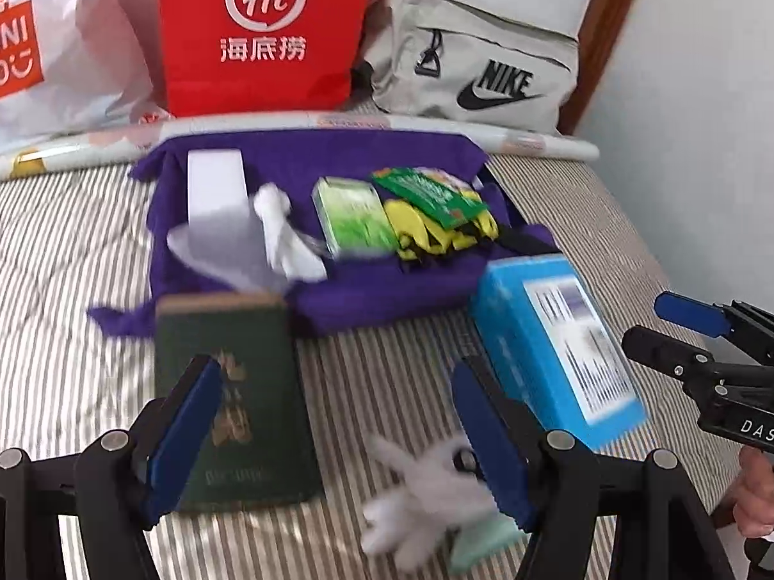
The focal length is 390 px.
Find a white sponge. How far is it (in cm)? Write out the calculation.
Position in the image: (214, 182)
Edges: (187, 187), (246, 185)
Size in pixels = sqrt((246 - 187)^2 + (187 - 185)^2) = 59 px
True size ≈ 5.0 cm
Distance = focal length * true size / size in pixels = 390 * 5.0 / 59 = 33.1 cm
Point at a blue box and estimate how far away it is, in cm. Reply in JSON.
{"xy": [556, 346], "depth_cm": 23.7}
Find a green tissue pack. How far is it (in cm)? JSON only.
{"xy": [354, 214], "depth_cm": 31.9}
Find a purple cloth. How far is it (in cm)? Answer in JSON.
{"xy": [408, 294], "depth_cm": 28.0}
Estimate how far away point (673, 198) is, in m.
0.49
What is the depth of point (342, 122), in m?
0.41
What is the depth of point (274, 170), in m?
0.38
